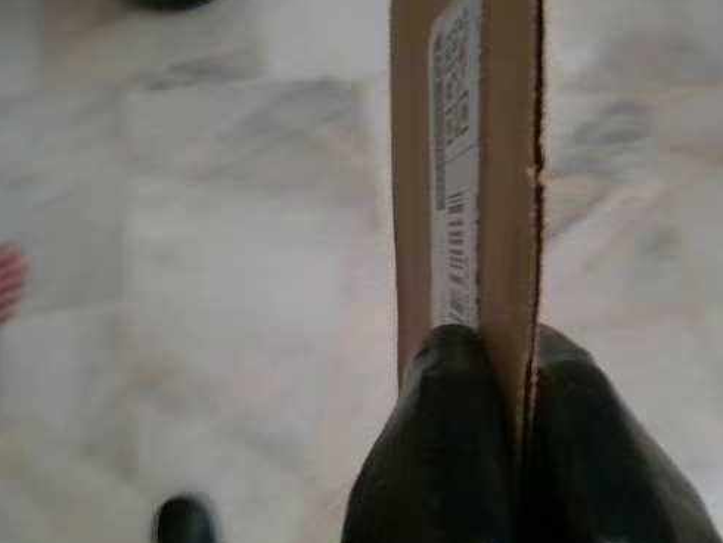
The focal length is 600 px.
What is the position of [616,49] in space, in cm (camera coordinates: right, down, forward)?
(34.1, -29.7, 79.4)

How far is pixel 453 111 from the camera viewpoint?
114 millimetres

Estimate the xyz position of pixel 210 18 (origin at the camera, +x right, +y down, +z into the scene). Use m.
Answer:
(-0.209, -0.351, 0.862)

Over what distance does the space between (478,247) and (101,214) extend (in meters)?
0.81

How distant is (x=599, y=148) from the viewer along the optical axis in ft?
2.44

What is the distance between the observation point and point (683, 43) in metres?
0.79

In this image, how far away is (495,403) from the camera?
6.5cm

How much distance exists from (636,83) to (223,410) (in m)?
0.67

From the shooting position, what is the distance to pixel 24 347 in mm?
803

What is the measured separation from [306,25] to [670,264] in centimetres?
56.4

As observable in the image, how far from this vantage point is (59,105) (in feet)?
2.87

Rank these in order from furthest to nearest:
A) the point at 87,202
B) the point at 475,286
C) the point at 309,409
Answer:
the point at 87,202 → the point at 309,409 → the point at 475,286

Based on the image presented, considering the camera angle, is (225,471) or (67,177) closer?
(225,471)

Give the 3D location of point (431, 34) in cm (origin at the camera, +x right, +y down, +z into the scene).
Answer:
(1.5, -5.1, 13.0)

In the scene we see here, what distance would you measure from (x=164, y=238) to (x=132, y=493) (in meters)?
0.32

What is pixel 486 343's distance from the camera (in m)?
0.09

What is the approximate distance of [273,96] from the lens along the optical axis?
813 millimetres

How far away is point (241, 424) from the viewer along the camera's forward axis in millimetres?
683

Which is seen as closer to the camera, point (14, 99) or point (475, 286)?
point (475, 286)

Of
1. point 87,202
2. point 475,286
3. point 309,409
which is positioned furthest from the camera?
point 87,202

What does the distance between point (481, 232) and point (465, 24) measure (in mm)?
38

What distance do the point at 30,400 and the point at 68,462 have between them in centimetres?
10.2

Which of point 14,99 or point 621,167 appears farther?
point 14,99
